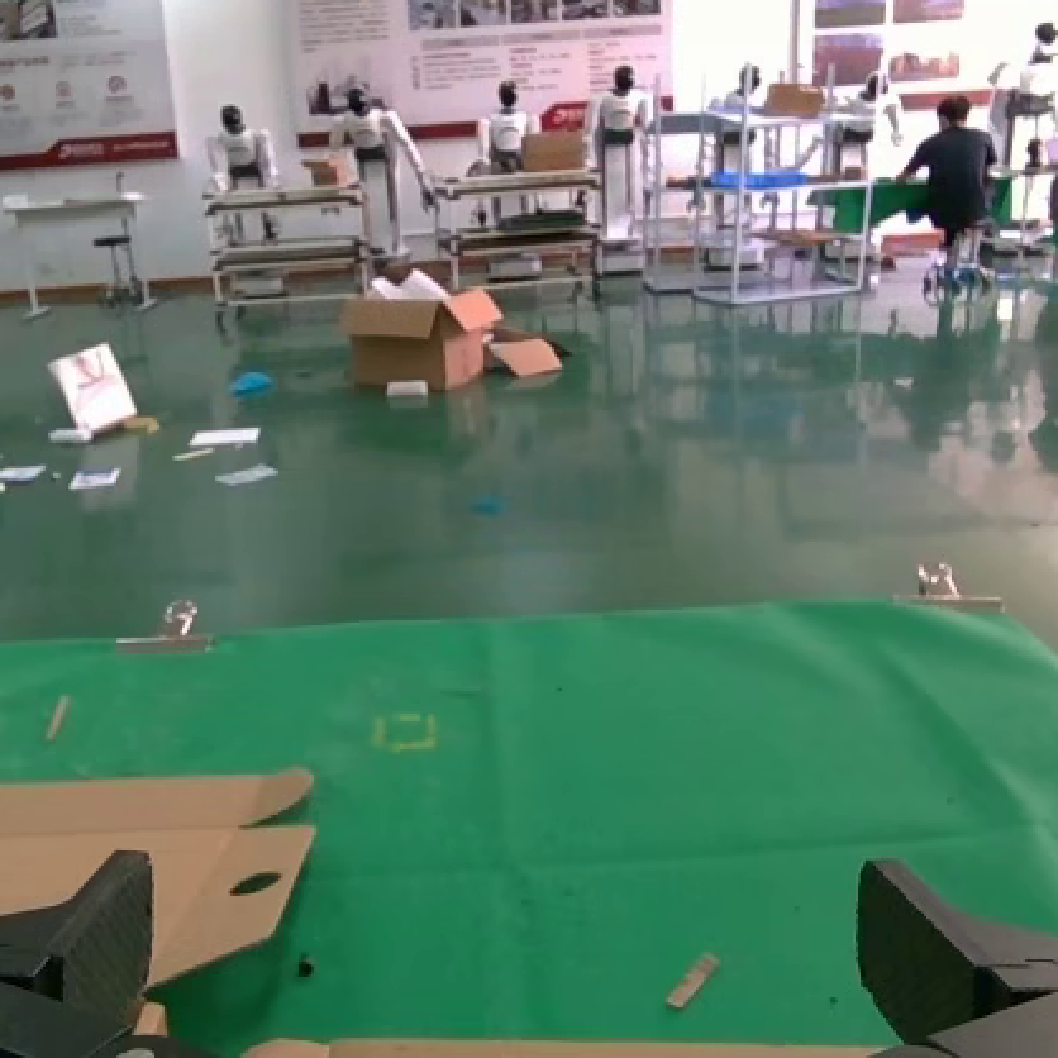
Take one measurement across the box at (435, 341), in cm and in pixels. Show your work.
Actual size ~ 57.3 cm
Endpoints: (351, 346), (482, 339)
Apparent size = sqrt((482 - 351)**2 + (346 - 339)**2) = 131 px
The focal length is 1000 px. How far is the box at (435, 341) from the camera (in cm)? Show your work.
Distance = focal length * actual size / apparent size = 1000 * 57.3 / 131 = 437.4 cm
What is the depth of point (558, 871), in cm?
49.9
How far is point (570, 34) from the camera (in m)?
6.659
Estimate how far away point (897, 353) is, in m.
5.166
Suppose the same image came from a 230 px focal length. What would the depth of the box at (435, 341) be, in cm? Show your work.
Distance = focal length * actual size / apparent size = 230 * 57.3 / 131 = 100.6 cm
